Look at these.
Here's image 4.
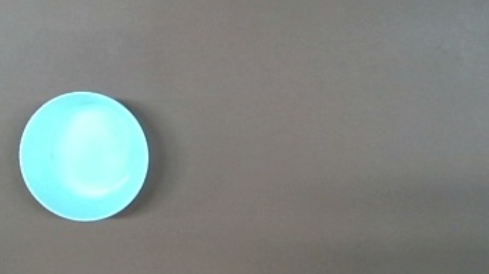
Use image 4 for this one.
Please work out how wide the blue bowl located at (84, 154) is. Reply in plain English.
Maybe 12.3 centimeters.
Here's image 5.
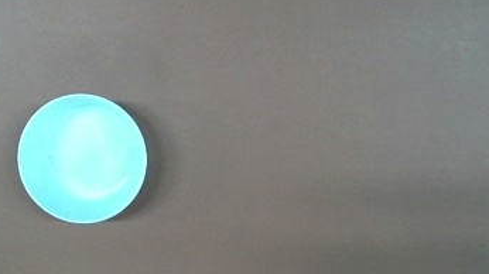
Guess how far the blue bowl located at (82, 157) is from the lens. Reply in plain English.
Close to 54.2 centimeters.
